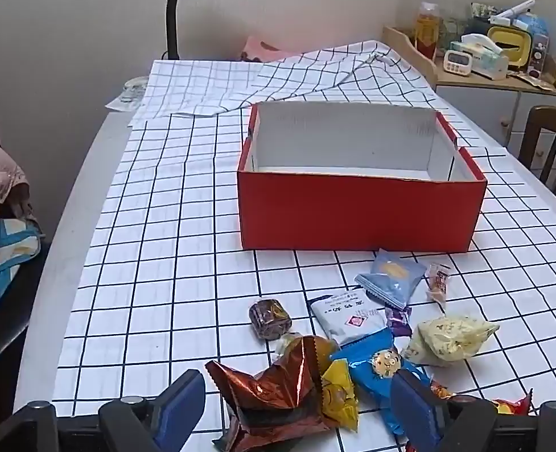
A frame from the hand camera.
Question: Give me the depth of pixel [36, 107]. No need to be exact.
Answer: 116 cm

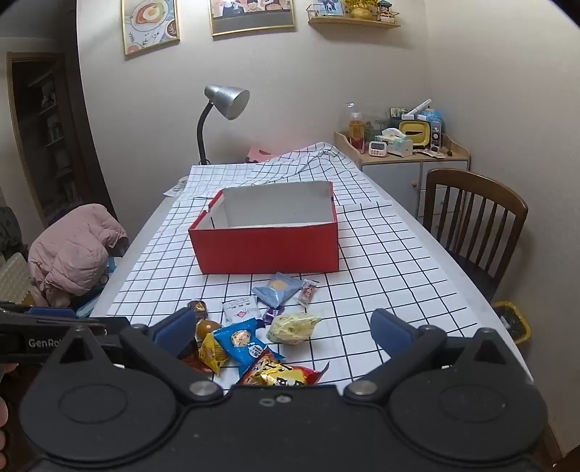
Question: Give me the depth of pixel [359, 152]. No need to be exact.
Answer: 111 cm

